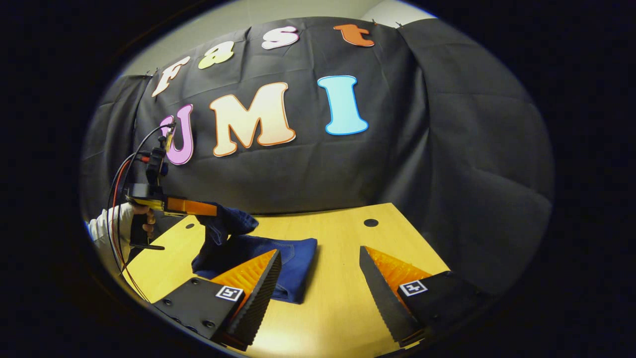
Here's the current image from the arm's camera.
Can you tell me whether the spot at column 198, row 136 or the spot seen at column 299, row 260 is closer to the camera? spot seen at column 299, row 260
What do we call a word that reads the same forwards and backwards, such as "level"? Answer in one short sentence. Such a word is called a palindrome.
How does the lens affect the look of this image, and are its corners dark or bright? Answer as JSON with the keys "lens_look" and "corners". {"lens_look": "fisheye", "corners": "dark"}
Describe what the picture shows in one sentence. A fisheye view shows grippers around a dark blue cloth on a light wood-coloured table, with colourful letters reading "Fast UMI" on a black curtain behind it.
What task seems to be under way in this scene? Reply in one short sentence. A piece of cloth seems to be being folded or handled with grippers.
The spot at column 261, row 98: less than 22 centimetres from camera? nope
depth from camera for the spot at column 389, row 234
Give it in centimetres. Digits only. 47.0
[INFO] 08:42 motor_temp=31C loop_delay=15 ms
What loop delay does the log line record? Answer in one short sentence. The log line records a loop delay of 15 ms.
